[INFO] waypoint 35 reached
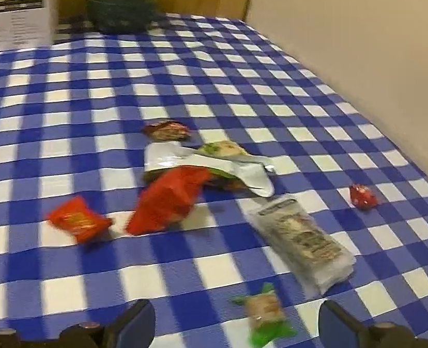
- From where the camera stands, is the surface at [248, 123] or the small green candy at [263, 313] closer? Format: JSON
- {"estimate": "small green candy at [263, 313]"}
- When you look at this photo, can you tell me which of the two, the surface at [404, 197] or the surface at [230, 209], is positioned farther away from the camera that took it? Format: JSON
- {"estimate": "surface at [404, 197]"}
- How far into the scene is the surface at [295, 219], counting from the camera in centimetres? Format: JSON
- {"estimate_cm": 30}
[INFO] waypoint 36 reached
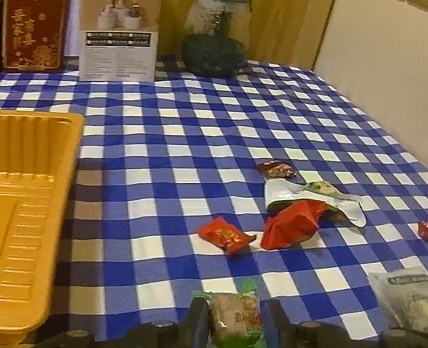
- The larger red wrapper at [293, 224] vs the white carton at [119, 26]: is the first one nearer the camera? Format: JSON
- {"estimate": true}
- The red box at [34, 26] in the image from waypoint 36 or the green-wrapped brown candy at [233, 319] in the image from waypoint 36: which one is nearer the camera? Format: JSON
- {"estimate": "green-wrapped brown candy"}
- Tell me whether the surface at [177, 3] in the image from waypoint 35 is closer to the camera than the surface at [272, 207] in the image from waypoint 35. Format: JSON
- {"estimate": false}
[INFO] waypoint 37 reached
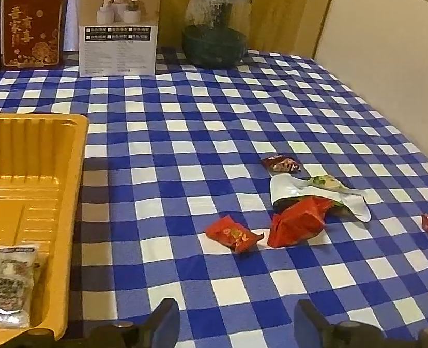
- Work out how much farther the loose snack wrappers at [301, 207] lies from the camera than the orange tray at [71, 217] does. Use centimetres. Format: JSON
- {"estimate_cm": 9}
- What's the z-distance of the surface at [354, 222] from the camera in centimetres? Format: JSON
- {"estimate_cm": 42}
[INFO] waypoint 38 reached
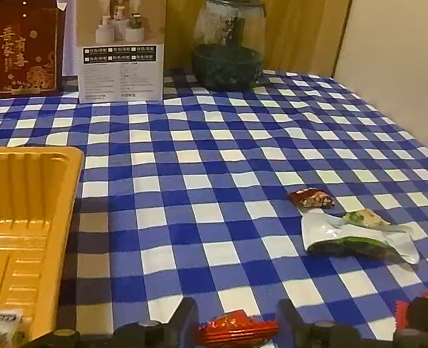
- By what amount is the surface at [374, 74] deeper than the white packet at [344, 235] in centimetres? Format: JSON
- {"estimate_cm": 37}
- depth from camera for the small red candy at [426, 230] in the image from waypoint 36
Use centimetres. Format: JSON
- {"estimate_cm": 41}
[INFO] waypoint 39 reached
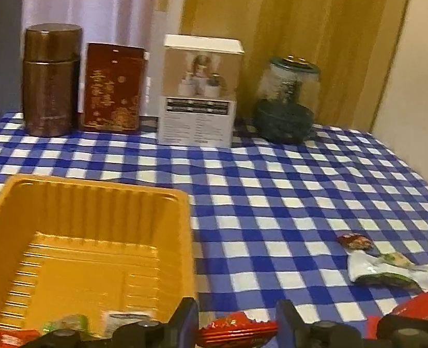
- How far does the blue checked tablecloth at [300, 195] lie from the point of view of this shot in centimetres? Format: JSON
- {"estimate_cm": 61}
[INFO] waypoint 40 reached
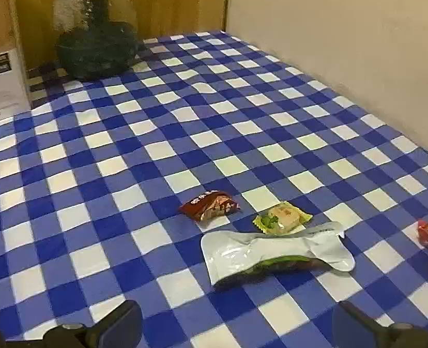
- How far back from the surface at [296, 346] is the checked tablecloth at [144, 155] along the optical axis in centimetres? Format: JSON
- {"estimate_cm": 17}
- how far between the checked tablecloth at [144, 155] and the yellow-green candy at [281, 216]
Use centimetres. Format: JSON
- {"estimate_cm": 16}
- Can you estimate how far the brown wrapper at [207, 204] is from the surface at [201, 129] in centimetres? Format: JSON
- {"estimate_cm": 14}
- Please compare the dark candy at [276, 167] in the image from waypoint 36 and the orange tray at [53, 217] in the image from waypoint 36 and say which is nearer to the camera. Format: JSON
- {"estimate": "orange tray"}
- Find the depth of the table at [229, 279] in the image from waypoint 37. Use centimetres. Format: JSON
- {"estimate_cm": 33}
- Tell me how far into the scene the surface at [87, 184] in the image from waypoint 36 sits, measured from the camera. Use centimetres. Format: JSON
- {"estimate_cm": 41}
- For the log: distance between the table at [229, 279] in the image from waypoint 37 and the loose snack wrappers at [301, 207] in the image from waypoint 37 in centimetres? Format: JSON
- {"estimate_cm": 10}
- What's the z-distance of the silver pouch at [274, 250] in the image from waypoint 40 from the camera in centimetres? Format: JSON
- {"estimate_cm": 28}
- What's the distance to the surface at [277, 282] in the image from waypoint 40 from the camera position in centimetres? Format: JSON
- {"estimate_cm": 28}
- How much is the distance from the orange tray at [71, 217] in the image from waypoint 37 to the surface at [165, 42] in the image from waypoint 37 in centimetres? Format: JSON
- {"estimate_cm": 59}
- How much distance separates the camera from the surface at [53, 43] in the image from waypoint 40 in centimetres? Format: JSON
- {"estimate_cm": 59}
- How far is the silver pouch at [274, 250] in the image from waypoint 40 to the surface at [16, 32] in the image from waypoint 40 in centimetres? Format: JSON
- {"estimate_cm": 41}
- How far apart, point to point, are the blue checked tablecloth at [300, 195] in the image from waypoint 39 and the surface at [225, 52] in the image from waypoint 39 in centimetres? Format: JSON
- {"estimate_cm": 27}
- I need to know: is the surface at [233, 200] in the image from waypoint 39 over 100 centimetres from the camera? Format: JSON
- {"estimate": false}
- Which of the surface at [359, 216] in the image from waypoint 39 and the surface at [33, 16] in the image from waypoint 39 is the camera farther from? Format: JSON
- {"estimate": "surface at [33, 16] in the image from waypoint 39"}
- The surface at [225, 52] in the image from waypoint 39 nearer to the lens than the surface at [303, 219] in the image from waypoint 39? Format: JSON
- {"estimate": false}
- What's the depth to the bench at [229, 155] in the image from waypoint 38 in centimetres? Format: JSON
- {"estimate_cm": 48}
